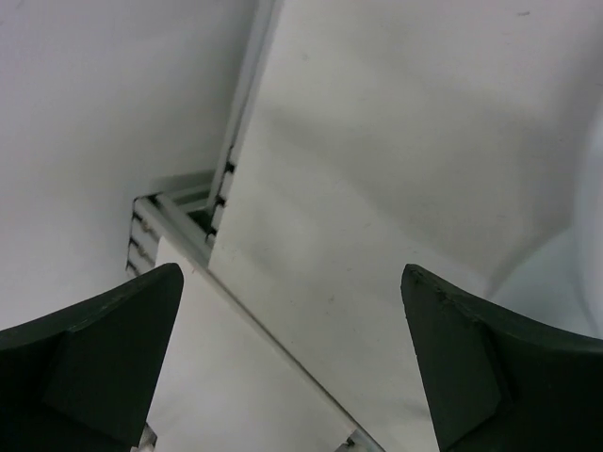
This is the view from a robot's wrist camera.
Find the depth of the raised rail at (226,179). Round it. 10 in
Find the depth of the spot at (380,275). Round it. 7 in
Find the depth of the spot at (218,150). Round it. 14 in
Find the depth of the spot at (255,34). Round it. 9 in
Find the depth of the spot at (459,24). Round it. 5 in
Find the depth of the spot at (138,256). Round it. 14 in
